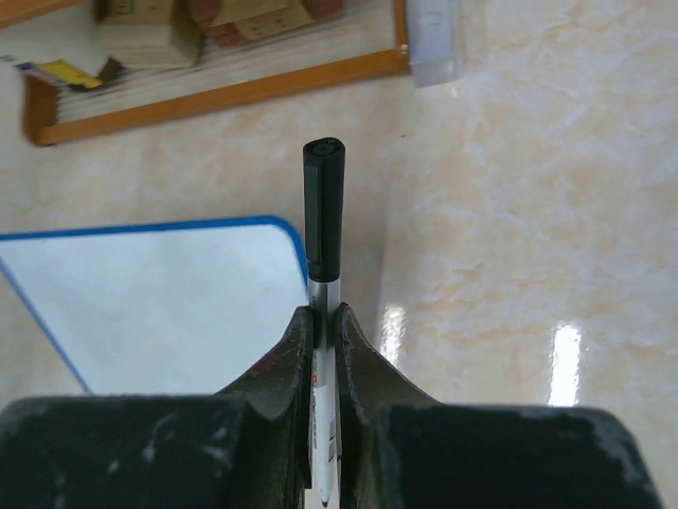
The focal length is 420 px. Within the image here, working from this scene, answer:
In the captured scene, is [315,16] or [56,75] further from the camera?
[56,75]

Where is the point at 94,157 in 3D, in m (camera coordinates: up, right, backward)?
(0.130, -0.314, -0.529)

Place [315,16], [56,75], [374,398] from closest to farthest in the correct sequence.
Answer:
[374,398] → [315,16] → [56,75]

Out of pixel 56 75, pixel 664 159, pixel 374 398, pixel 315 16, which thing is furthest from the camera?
pixel 56 75

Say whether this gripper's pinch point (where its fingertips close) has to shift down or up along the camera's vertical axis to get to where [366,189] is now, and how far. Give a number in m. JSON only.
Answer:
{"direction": "up", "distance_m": 0.088}

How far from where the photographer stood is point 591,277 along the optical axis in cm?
34.0

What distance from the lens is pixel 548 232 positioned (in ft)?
1.16

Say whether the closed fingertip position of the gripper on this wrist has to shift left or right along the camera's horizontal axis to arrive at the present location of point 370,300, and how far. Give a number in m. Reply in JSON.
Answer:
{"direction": "right", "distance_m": 0.033}

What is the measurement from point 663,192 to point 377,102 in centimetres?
26.0

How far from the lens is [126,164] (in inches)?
20.11

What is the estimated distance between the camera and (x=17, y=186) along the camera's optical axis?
0.57 metres

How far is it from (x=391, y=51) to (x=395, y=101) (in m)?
0.04

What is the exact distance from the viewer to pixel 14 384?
530mm

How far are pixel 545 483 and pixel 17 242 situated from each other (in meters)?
0.43

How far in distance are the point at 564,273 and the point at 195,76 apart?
1.460 feet

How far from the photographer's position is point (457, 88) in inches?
15.41

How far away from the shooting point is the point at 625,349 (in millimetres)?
327

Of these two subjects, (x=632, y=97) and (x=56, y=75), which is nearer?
(x=632, y=97)

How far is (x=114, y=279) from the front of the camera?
0.34 meters

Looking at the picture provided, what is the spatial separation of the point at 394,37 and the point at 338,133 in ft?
0.36

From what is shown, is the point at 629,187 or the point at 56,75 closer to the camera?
the point at 629,187

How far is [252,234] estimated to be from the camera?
10.96 inches

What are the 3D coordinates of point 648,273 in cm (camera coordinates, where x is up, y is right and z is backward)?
(-1.2, 24.7, -32.7)

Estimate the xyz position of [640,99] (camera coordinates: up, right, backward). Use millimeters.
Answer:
(133, 252, -342)

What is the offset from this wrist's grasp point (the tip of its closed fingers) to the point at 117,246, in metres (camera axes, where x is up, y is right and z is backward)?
(0.029, -0.168, -0.169)

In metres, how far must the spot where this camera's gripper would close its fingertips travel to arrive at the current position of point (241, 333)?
0.20

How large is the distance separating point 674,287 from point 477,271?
148 millimetres
